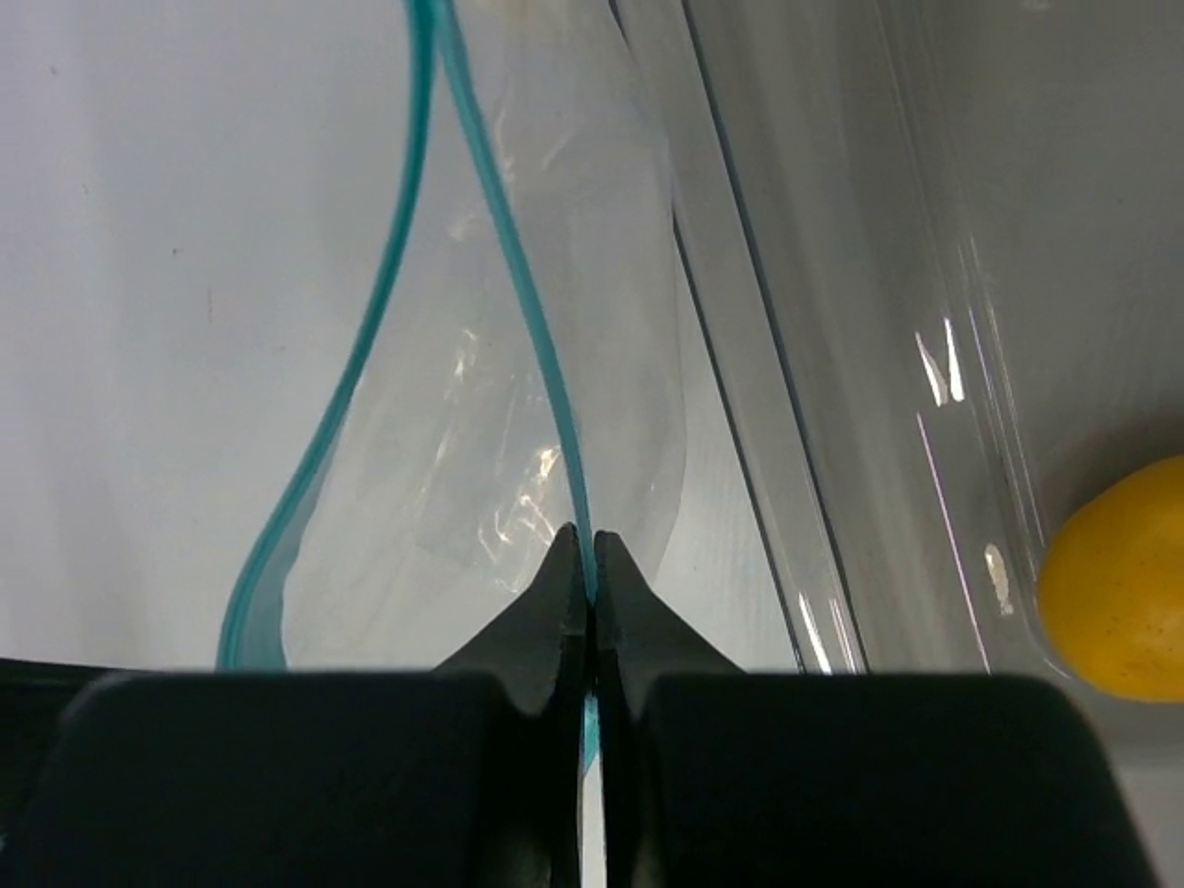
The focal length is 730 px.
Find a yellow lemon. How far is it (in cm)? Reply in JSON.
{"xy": [1112, 578], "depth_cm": 19.0}
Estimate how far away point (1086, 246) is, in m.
0.215
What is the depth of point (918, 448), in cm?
24.6
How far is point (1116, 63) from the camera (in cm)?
20.2
